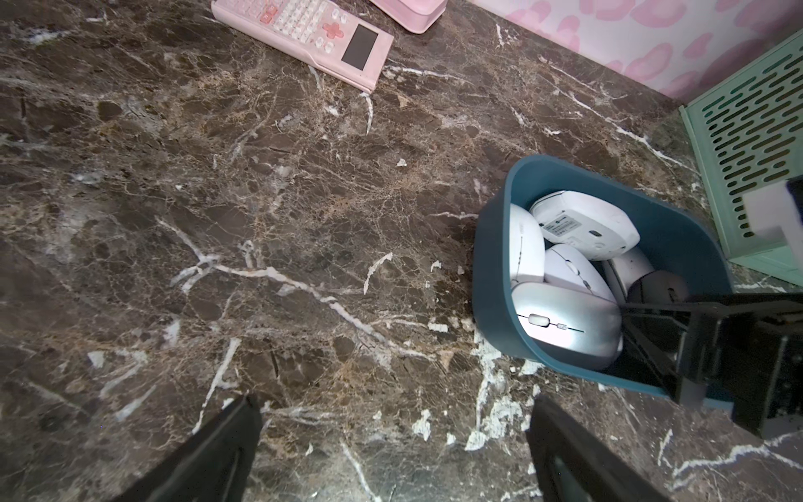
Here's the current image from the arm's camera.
Q: how far from the dark teal storage box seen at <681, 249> are the gripper tips right now
Reply in plain English.
A: The dark teal storage box lies roughly 35.2 cm from the fingertips.
Q: Still short of the silver mouse seen at <570, 319> after the jaws advance 6.1 cm straight ahead? Yes or no?
A: yes
Q: If you want to line up with the silver mouse seen at <570, 319>, is it a left or a right move? Reply in plain English.
A: To reach the silver mouse seen at <570, 319>, the hand has to go right.
Q: From the tips of the fingers, how far forward along the approach axis is the white mouse seen at <570, 272>? Reply in plain English.
A: The approach-axis offset between the TCP and the white mouse seen at <570, 272> is 16.3 cm.
Q: Check: the white mouse seen at <570, 272> lies to the left of the end effector? Yes or no?
A: no
